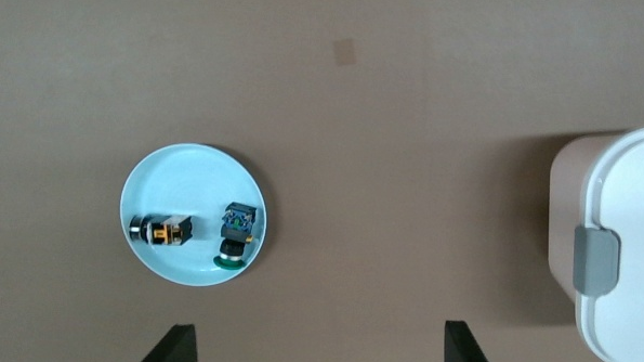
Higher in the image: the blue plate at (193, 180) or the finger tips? the blue plate at (193, 180)
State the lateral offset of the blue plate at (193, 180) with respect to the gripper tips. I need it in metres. 0.19 meters to the left
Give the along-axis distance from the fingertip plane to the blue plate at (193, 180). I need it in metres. 0.37 meters
